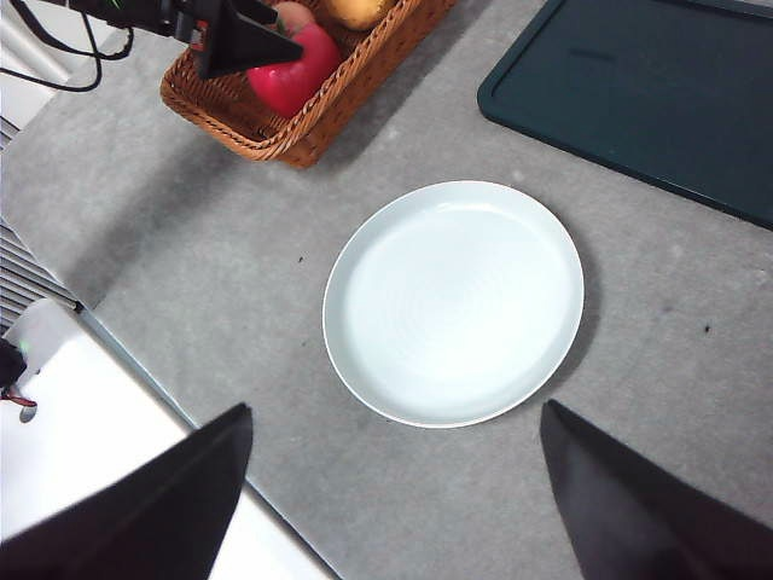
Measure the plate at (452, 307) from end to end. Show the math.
Actual size: about 18.4 cm
Opposite edges: (324, 304), (582, 304)
Size in pixels = 582 - 324 = 258 px
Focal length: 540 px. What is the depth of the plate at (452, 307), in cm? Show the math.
Distance from the camera = focal length * actual size / size in pixels = 540 * 18.4 / 258 = 38.5 cm
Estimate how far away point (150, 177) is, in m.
0.57
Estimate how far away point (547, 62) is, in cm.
44.8
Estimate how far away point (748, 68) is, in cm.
38.5
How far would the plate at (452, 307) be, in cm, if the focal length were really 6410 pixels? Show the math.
Distance from the camera = focal length * actual size / size in pixels = 6410 * 18.4 / 258 = 457.1 cm
